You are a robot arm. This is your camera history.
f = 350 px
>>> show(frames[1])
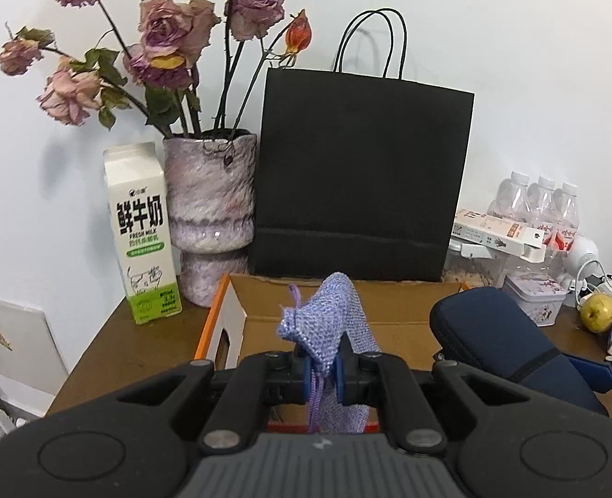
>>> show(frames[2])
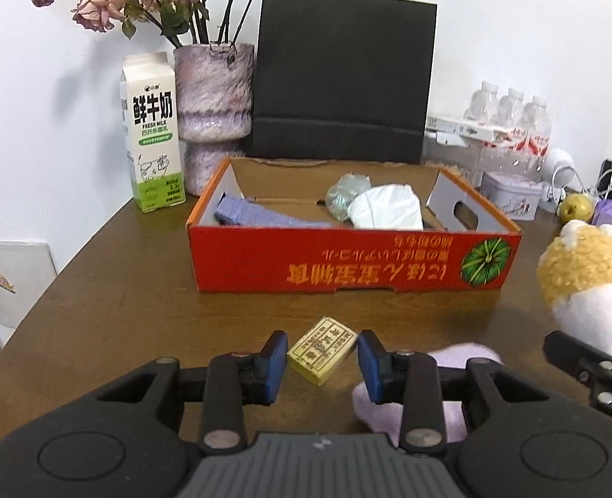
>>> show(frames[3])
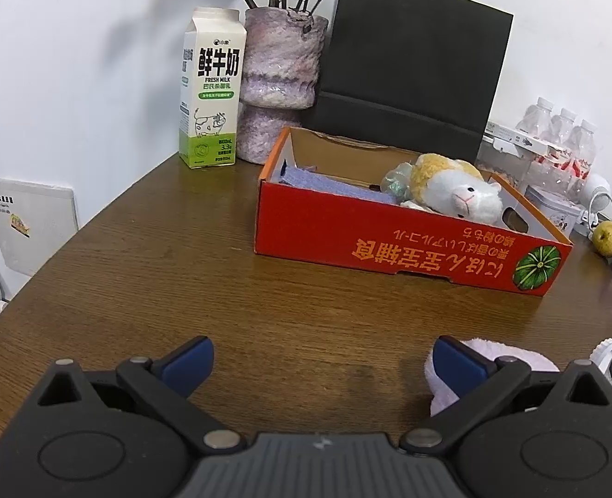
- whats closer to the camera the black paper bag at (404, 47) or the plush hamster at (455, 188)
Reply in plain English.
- Comparing the black paper bag at (404, 47) with the plush hamster at (455, 188), the nearer to the camera is the plush hamster.
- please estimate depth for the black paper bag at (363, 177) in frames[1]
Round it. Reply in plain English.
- The black paper bag at (363, 177) in frames[1] has a depth from the camera of 40 centimeters.
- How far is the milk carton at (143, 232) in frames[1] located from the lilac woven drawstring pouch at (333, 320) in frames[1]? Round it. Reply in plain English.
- Straight-line distance, the milk carton at (143, 232) in frames[1] to the lilac woven drawstring pouch at (333, 320) in frames[1]: 34 centimeters.
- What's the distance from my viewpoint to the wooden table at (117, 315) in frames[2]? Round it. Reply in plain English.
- From where the picture was taken, the wooden table at (117, 315) in frames[2] is about 28 centimeters away.
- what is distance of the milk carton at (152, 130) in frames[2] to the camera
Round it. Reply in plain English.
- The image puts the milk carton at (152, 130) in frames[2] at a depth of 43 centimeters.
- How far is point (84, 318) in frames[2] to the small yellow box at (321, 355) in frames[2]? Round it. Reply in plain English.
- distance from point (84, 318) in frames[2] to the small yellow box at (321, 355) in frames[2] is roughly 25 centimeters
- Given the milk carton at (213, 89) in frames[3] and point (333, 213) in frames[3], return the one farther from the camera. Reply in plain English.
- Between the milk carton at (213, 89) in frames[3] and point (333, 213) in frames[3], the more distant from the lens is the milk carton at (213, 89) in frames[3].
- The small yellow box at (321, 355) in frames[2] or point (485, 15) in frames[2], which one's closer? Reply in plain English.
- Weighing point (485, 15) in frames[2] against the small yellow box at (321, 355) in frames[2] for camera distance, the nearer is the small yellow box at (321, 355) in frames[2].
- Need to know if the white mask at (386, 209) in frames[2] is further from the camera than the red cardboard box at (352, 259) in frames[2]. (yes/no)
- yes
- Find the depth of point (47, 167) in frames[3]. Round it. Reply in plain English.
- Relative to the camera, point (47, 167) in frames[3] sits at a depth of 66 centimeters.
